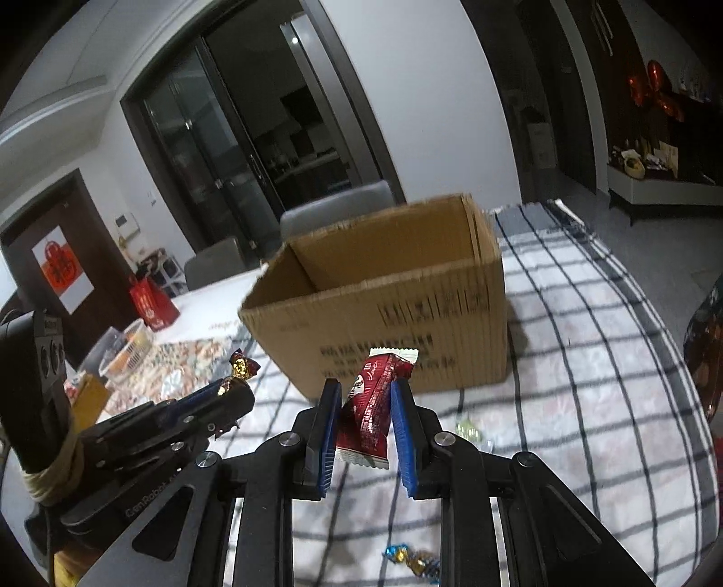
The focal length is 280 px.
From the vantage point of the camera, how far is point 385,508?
20.2 cm

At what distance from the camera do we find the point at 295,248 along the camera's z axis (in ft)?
1.145

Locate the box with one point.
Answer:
(384,307)

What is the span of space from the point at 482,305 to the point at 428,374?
3.68 inches

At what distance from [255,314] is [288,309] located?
37 mm

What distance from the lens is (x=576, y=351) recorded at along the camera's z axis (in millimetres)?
238

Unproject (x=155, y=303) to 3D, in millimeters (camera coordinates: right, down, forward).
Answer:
(-693, -26, 729)

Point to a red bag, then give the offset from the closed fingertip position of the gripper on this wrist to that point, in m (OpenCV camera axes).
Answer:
[152, 303], offset (-0.709, -0.063, 0.596)

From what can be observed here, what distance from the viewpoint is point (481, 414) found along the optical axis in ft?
0.787

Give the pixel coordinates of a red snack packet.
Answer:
(371, 402)

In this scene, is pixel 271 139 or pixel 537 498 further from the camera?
pixel 271 139

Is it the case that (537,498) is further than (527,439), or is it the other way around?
(527,439)

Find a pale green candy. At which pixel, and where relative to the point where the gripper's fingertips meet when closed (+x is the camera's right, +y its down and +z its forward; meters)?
(468, 429), offset (0.092, 0.071, 0.096)

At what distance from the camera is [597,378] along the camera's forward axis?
0.204 m

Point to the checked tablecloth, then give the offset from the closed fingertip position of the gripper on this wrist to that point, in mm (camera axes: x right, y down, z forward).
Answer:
[588,361], offset (234, 17, 93)

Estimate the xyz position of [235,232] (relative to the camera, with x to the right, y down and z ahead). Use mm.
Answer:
(-927, -560, 1771)

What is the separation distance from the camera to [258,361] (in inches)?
17.15

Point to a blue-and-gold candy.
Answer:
[414,560]

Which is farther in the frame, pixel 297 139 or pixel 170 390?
pixel 297 139

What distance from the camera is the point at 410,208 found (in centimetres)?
29.6

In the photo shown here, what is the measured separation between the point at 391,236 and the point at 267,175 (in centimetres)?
147.9

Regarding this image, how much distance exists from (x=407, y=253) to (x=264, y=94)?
3809 mm

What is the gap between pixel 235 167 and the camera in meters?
1.434
